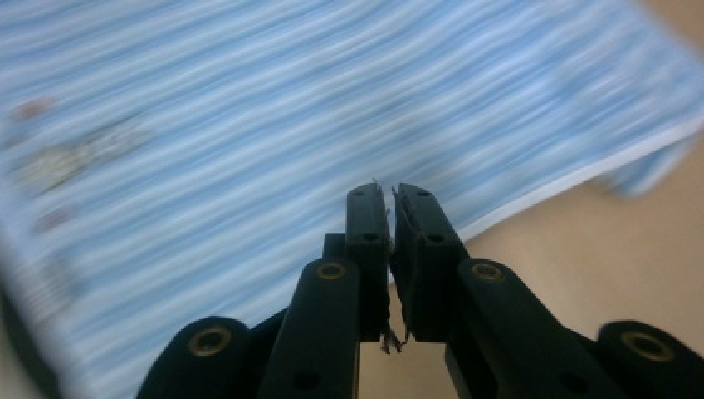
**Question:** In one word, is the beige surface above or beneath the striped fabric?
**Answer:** Beneath

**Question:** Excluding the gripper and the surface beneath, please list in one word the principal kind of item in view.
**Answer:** Cloth

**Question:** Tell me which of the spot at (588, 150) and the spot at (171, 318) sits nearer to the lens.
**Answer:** The spot at (171, 318).

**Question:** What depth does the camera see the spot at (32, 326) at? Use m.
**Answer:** About 0.170 m.

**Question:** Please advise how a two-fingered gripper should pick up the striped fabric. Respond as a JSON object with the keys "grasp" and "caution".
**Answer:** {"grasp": "Pinch a raised fold or a free edge between the two fingers and lift slowly.", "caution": "Avoid pressing the fingertips hard against the surface underneath."}

